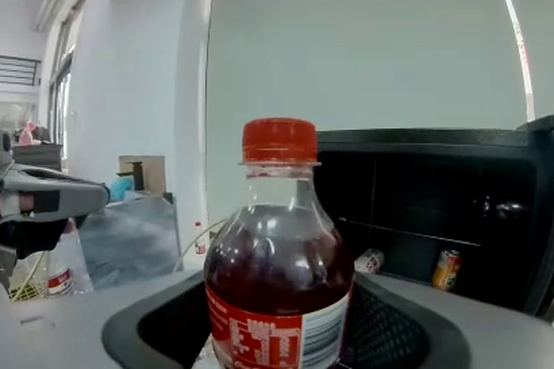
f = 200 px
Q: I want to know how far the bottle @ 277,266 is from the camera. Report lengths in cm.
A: roughly 7.3 cm
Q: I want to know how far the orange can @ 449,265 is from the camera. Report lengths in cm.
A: roughly 39.1 cm
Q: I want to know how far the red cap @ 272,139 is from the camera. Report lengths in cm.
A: roughly 8.6 cm
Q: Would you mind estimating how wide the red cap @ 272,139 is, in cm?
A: roughly 1.9 cm
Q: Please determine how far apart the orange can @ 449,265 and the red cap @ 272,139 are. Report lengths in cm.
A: roughly 57.7 cm
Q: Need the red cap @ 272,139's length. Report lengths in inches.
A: roughly 1.3 in
